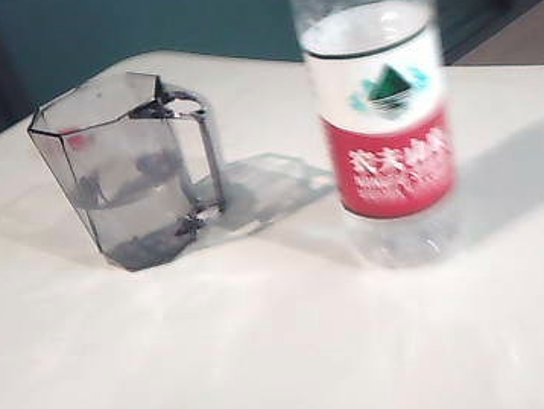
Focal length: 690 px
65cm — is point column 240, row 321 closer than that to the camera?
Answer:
yep
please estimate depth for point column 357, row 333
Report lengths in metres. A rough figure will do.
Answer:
0.35m
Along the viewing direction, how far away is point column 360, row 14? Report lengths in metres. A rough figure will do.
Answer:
0.30m
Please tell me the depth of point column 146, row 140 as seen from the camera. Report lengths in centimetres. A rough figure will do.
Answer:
39cm
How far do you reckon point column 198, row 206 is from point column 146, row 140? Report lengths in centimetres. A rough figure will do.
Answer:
6cm
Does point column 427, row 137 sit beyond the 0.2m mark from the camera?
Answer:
yep
